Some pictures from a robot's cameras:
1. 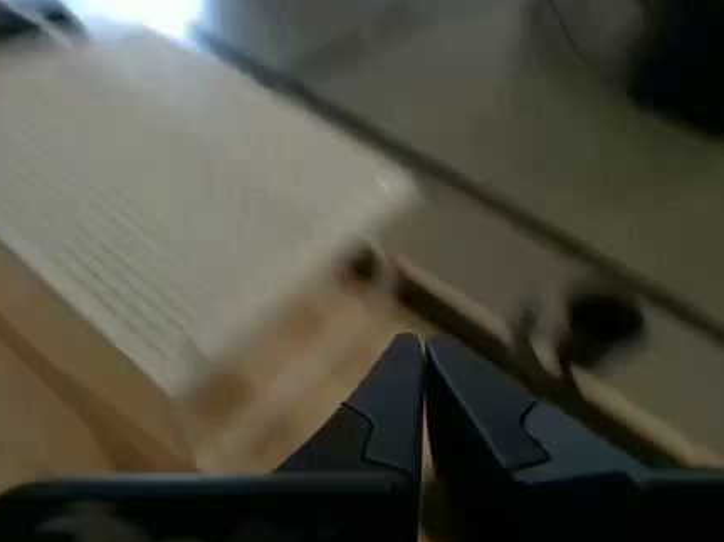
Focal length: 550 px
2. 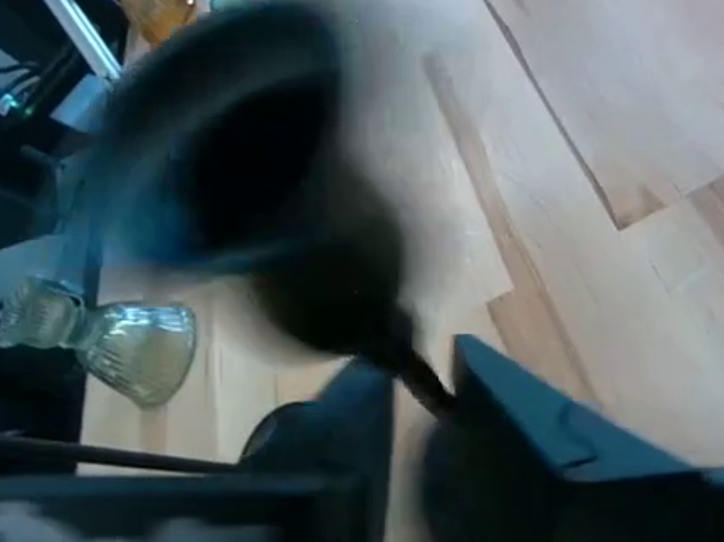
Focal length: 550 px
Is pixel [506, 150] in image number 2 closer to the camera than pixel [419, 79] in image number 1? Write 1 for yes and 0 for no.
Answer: 1
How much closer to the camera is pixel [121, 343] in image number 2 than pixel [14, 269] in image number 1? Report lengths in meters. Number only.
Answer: 0.14
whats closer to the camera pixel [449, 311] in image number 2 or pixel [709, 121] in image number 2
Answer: pixel [709, 121] in image number 2
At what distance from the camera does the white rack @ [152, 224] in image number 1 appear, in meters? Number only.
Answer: 0.33
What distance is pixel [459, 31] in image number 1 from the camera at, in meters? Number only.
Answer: 2.46
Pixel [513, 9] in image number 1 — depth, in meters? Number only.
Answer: 2.64
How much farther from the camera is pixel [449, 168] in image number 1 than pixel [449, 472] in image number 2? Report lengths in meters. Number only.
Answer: 1.68
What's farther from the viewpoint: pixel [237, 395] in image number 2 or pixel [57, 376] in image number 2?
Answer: pixel [57, 376] in image number 2
